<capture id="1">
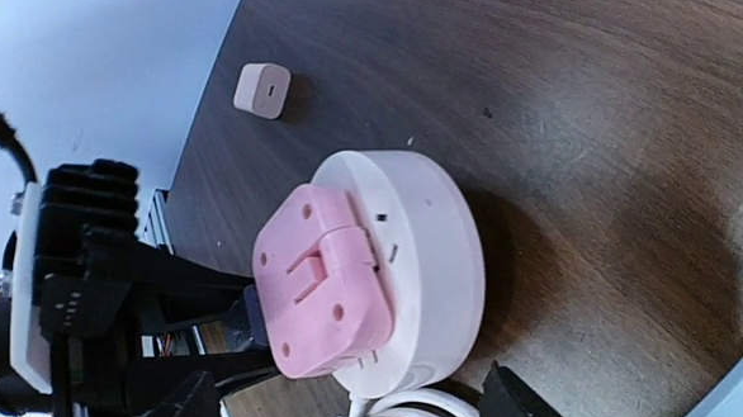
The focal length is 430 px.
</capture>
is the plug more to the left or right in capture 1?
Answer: Left.
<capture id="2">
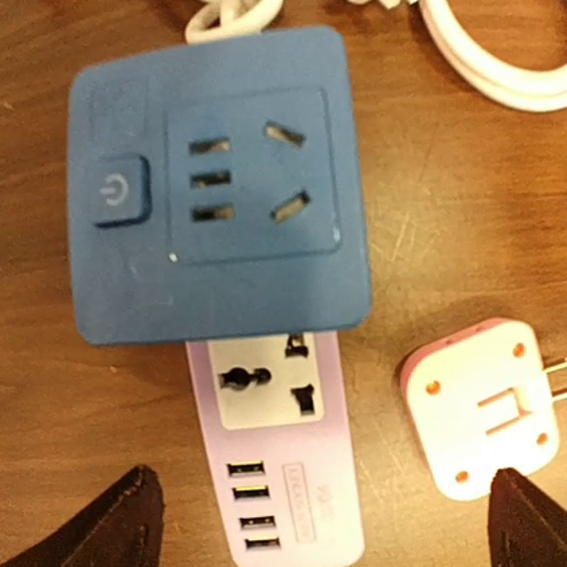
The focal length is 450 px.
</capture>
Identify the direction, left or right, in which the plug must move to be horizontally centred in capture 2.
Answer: Left.
